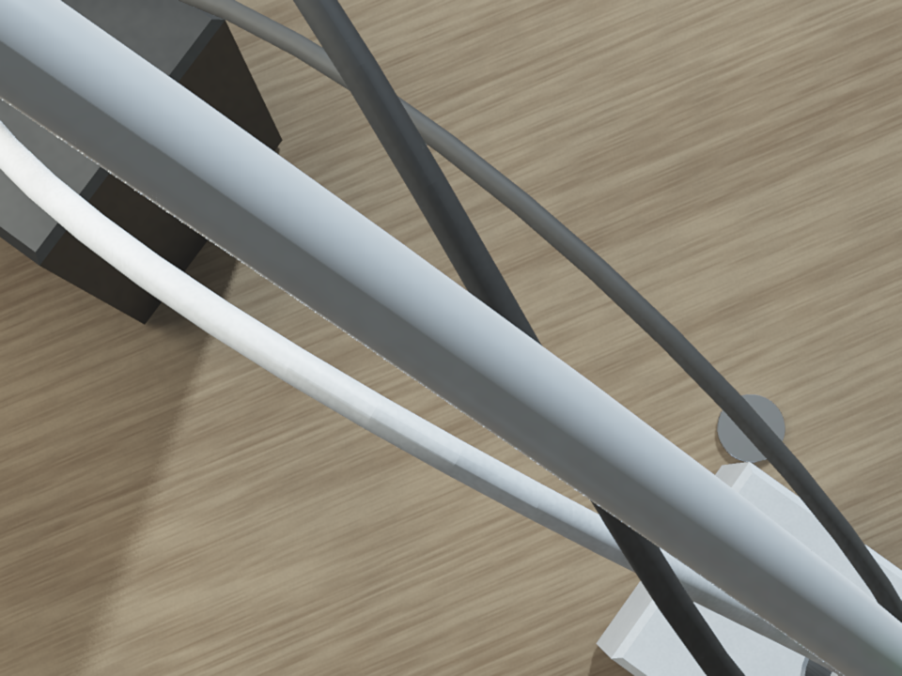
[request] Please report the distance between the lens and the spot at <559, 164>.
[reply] 49.2 centimeters from the camera.
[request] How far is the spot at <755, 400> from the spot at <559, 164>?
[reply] About 9.2 centimeters.
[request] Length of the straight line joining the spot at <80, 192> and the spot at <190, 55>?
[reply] My estimate is 3.9 centimeters.
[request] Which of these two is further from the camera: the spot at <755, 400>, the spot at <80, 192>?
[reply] The spot at <755, 400> is farther.
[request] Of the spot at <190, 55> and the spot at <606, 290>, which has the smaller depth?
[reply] I'd say the spot at <606, 290>.
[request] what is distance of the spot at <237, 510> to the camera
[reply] I'd say 48.2 centimeters.
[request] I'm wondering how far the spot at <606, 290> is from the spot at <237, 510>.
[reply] About 23.9 centimeters apart.
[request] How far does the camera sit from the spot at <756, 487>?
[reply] Looks like 43.4 centimeters.
